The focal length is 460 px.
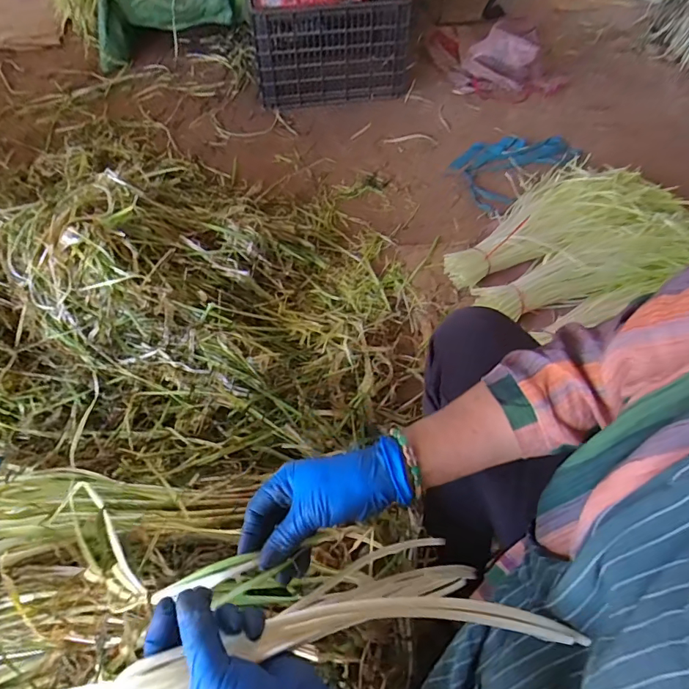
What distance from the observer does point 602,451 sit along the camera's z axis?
1.015 ft

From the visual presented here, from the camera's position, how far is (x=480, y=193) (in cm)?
123.6

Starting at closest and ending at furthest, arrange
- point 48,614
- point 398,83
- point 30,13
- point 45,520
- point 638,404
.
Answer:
1. point 638,404
2. point 48,614
3. point 45,520
4. point 398,83
5. point 30,13

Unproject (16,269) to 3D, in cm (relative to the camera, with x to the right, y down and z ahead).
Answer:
(-63.2, -14.5, 88.3)

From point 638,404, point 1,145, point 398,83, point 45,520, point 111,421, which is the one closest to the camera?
point 638,404

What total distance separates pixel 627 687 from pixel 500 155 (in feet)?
4.463

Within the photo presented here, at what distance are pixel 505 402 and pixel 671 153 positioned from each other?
1.497m

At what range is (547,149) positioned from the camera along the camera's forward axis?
136.6 centimetres

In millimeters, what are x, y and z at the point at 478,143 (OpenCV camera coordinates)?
(409, -615, 1403)

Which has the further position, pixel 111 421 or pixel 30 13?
pixel 30 13

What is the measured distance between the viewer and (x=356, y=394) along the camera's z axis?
86.8 centimetres

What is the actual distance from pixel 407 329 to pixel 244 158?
73.1cm

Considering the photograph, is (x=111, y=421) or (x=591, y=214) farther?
(x=591, y=214)

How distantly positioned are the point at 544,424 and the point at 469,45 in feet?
5.500

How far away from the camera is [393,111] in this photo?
58.64 inches

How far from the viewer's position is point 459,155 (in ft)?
4.542

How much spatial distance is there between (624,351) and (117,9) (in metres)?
1.858

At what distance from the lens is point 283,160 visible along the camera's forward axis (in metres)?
1.335

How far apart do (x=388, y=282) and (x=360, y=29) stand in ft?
2.742

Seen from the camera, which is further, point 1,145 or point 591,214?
point 1,145

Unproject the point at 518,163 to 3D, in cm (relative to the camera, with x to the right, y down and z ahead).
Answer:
(49.2, -51.1, 129.6)

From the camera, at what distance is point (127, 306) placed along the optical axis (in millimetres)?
860

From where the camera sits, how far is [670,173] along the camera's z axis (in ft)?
4.588
